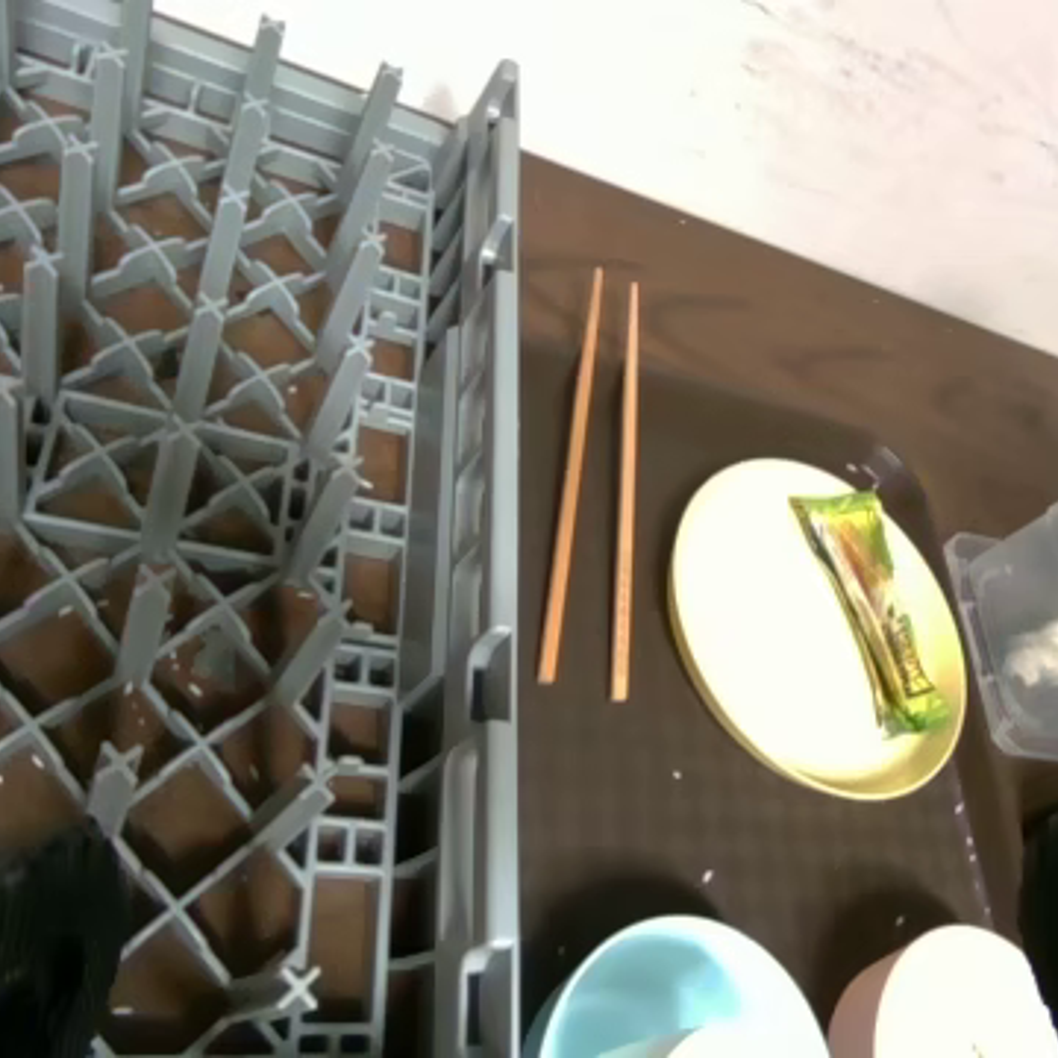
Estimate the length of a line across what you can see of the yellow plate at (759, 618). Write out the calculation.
Physical size ≈ 18.2 cm
Opposite edges: (714, 480), (918, 785)
Apparent size = √((918 - 714)² + (785 - 480)²) = 367 px
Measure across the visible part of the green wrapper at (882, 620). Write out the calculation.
Physical size ≈ 13.1 cm
Opposite edges: (833, 496), (925, 728)
Apparent size = √((925 - 833)² + (728 - 496)²) = 250 px
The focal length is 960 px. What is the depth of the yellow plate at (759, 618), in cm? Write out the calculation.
Depth = focal length · physical size / apparent size = 960 · 18.2 / 367 = 47.6 cm
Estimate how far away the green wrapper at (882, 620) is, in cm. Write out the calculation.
Depth = focal length · physical size / apparent size = 960 · 13.1 / 250 = 50.3 cm
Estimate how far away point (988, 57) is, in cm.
54.3
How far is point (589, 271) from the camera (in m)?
0.562
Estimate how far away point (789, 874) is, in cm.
43.0
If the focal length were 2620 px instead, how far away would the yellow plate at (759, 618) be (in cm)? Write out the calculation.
Depth = focal length · physical size / apparent size = 2620 · 18.2 / 367 = 129.9 cm
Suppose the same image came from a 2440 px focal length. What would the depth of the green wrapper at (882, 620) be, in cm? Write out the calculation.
Depth = focal length · physical size / apparent size = 2440 · 13.1 / 250 = 127.9 cm
